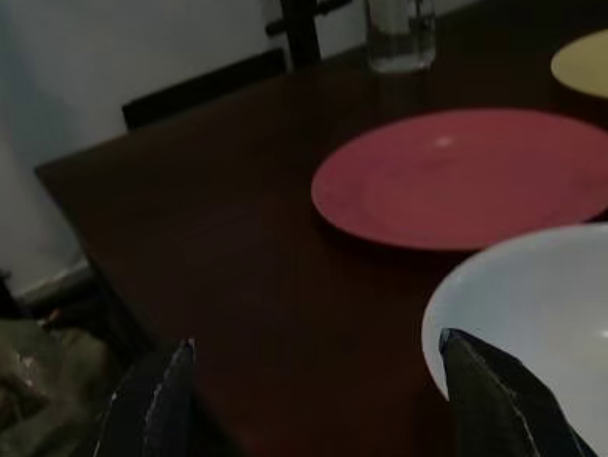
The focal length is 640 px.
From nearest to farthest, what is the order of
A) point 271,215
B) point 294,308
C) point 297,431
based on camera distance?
point 297,431
point 294,308
point 271,215

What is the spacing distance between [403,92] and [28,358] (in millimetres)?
570

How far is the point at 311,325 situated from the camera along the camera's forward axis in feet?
1.14

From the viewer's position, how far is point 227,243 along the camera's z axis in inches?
17.49

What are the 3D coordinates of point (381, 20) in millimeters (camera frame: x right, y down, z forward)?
(79, -210, 671)

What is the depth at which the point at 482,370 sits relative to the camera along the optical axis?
90 mm

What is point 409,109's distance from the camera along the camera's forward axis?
0.59 metres

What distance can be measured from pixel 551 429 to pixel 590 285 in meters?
0.23

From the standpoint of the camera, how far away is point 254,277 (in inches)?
15.77

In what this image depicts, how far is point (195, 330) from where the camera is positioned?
1.193 ft

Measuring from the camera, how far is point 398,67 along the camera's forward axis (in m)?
0.68

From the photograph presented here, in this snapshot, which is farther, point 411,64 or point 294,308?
point 411,64

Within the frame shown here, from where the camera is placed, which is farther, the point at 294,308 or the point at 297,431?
the point at 294,308

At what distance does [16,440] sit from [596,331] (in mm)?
644

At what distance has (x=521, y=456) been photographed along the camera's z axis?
0.250 ft

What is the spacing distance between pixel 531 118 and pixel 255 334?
0.930 feet

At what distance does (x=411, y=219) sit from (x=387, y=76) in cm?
29.6

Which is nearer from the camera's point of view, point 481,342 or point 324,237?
point 481,342

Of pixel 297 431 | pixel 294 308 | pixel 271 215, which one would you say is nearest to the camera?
pixel 297 431

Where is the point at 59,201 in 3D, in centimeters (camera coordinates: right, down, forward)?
(-22.1, -2.4, 56.9)

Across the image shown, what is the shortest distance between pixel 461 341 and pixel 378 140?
16.84 inches

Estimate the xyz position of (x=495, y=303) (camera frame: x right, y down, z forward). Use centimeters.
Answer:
(8.5, 3.4, 28.8)

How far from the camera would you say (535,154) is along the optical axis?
0.47 m
